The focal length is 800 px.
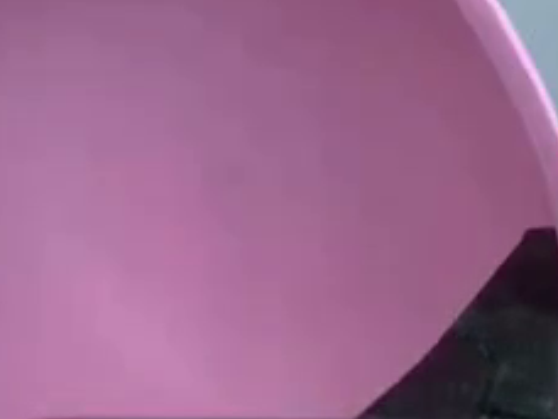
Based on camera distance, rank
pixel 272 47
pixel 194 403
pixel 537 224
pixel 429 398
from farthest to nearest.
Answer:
1. pixel 194 403
2. pixel 272 47
3. pixel 537 224
4. pixel 429 398

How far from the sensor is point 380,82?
0.122 meters

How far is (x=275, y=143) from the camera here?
13.9cm

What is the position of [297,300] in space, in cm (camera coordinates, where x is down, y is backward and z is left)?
(1.5, -14.2, -0.4)

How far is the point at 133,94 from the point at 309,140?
0.108ft

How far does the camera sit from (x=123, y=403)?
15.5 centimetres

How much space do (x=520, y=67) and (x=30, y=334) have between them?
10.8cm

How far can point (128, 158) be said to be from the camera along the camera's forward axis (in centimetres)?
15.0

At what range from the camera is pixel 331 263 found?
13.8 cm

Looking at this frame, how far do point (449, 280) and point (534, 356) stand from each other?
5.6 centimetres

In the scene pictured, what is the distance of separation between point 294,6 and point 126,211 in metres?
0.051

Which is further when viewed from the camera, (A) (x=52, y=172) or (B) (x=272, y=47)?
(A) (x=52, y=172)

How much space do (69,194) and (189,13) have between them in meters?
0.041

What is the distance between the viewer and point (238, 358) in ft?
0.486

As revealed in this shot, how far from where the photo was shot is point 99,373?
157 millimetres

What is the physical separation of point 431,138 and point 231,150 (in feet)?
0.128

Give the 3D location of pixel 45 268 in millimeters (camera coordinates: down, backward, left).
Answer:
(10, -158, 40)

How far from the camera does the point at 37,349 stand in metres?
0.158

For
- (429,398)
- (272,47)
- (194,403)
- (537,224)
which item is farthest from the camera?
(194,403)

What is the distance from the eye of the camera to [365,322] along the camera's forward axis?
0.135 meters

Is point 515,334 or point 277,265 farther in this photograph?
point 277,265

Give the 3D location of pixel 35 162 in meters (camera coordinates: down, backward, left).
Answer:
(-0.009, -0.154, 0.041)
